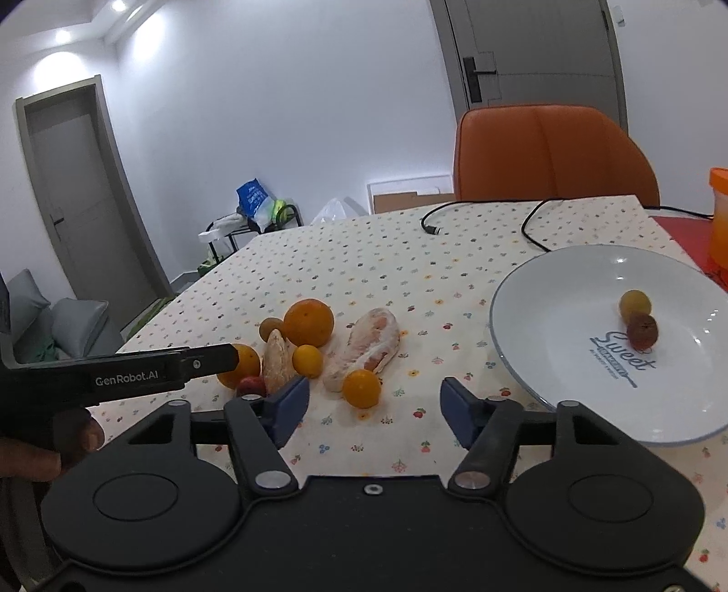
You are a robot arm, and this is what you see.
(1) distance the yellow fruit near (634, 304) and the small orange citrus near (361, 388)
Report lengths in cm. A rough figure will do.
Solution: 21
(2) how far the white plate near (546, 319) from the dark red fruit near (642, 331)
Report lengths in cm. A rough figure will do.
Solution: 8
